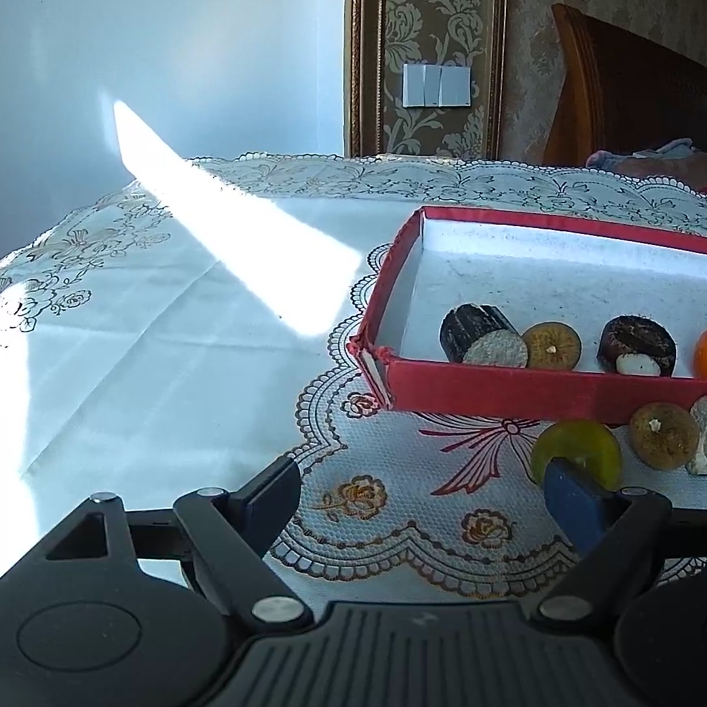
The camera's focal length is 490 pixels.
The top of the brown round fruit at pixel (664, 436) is 2 centimeters above the work surface.
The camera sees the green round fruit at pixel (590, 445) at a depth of 16 centimeters.
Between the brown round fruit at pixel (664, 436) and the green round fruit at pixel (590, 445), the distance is 4 centimeters.
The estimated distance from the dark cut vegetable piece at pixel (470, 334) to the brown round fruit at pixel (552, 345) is 4 centimeters.
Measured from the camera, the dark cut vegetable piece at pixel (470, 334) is 21 centimeters away.
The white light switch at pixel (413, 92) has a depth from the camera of 86 centimeters.
